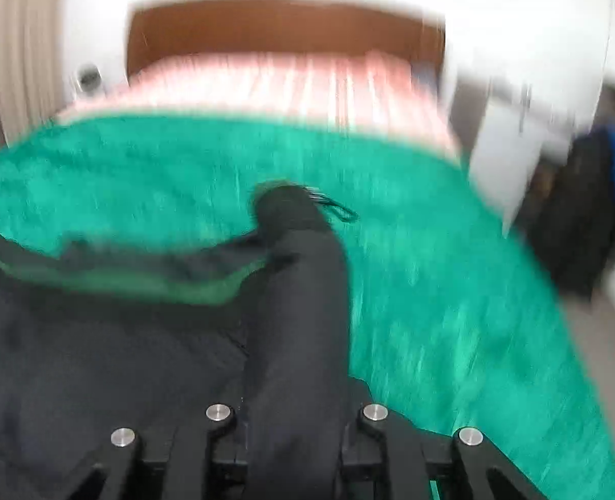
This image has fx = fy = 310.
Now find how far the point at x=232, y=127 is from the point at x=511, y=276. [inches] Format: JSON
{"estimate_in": 29.8}

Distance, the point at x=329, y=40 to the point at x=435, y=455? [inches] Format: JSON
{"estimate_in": 72.8}

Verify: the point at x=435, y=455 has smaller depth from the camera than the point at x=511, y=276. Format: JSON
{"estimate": true}

